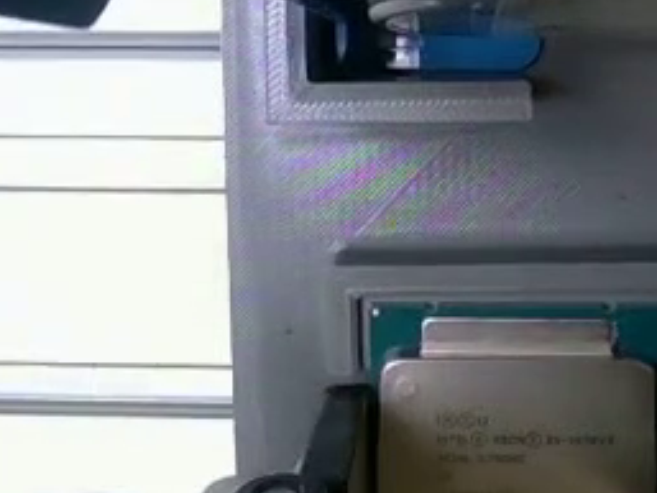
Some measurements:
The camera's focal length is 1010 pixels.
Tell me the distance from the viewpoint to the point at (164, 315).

About 17.5 centimetres.

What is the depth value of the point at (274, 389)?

About 16.6 centimetres.

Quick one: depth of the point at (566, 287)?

About 14.8 centimetres.

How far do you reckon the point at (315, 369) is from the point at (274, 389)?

About 0.8 centimetres.

